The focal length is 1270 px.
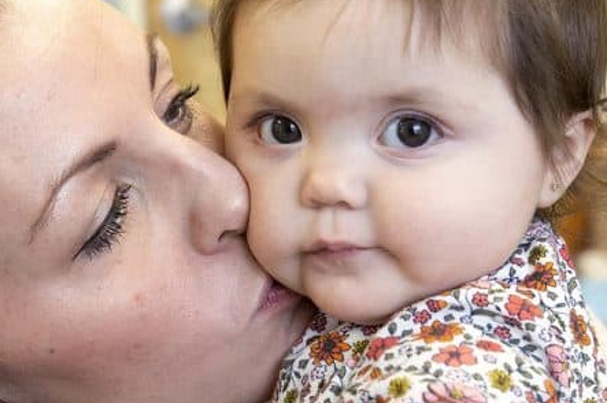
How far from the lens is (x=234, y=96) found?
994 mm

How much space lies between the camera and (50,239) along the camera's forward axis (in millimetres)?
996

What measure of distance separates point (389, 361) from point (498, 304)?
9cm

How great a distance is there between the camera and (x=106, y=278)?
102 centimetres

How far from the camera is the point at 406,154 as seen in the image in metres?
0.89

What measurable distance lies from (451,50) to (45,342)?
412 millimetres

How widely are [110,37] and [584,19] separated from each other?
389 mm

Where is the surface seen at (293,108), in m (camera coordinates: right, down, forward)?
(-0.01, -0.07, 0.93)

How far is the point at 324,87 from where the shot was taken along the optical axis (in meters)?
0.90

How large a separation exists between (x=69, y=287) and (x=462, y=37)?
14.7 inches

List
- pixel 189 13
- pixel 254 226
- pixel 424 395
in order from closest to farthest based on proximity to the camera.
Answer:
pixel 424 395, pixel 254 226, pixel 189 13

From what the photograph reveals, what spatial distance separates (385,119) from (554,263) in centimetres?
17

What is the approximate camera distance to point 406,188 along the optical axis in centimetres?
89

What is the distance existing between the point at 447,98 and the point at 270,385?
1.01ft

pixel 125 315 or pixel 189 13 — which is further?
pixel 189 13

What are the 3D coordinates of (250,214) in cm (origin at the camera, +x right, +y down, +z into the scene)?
(-4, 1, 100)

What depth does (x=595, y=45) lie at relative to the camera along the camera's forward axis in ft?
3.19

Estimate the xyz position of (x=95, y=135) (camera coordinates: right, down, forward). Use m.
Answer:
(-0.17, -0.05, 1.00)

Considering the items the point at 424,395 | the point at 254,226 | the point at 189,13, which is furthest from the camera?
the point at 189,13

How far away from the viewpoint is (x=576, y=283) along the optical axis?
3.22 ft

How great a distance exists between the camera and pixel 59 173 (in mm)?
991

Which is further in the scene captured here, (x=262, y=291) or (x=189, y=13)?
(x=189, y=13)
